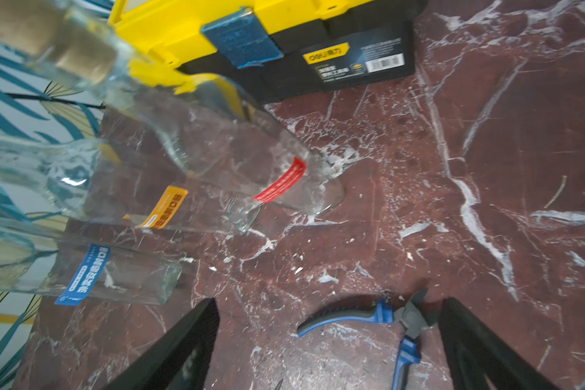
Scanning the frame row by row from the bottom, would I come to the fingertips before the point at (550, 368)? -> no
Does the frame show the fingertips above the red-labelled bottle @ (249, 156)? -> no
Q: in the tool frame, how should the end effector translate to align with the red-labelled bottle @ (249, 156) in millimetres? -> left by 55 mm and up by 24 mm
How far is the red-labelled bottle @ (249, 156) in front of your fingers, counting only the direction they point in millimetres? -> approx. 92 mm
